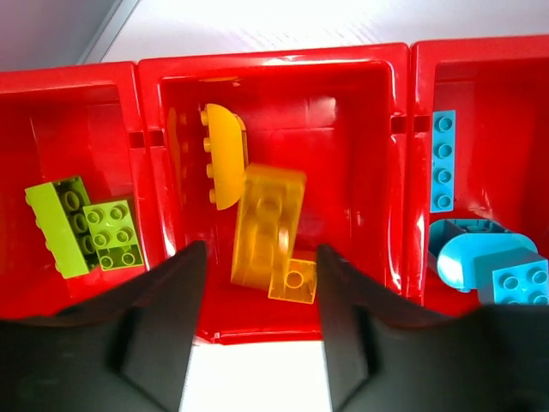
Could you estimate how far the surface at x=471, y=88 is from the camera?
21.3 cm
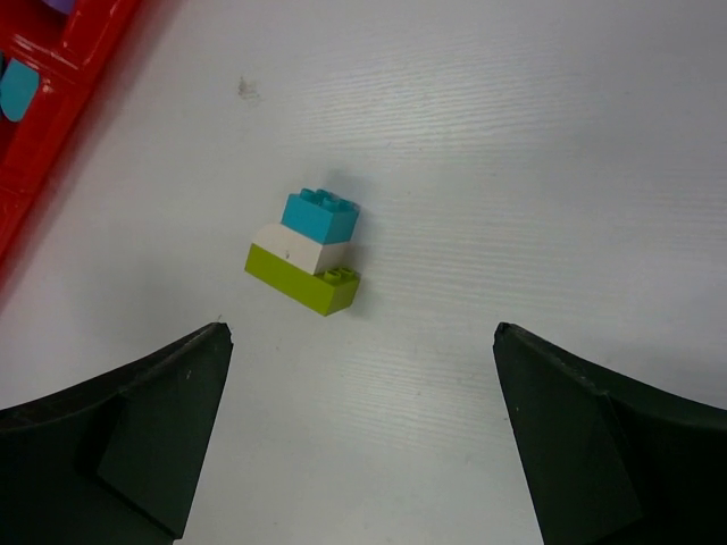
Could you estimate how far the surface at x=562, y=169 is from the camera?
21.9 cm
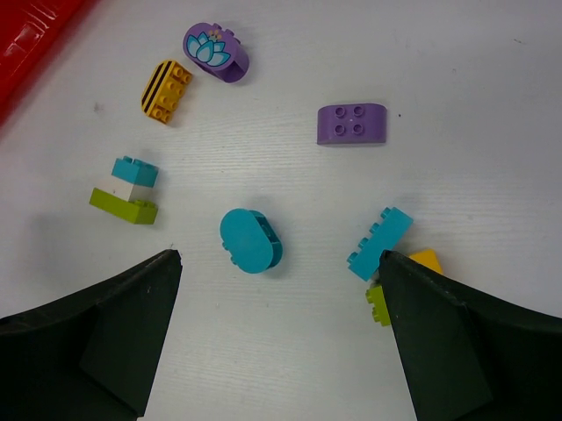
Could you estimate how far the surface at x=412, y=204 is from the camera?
30.3 cm
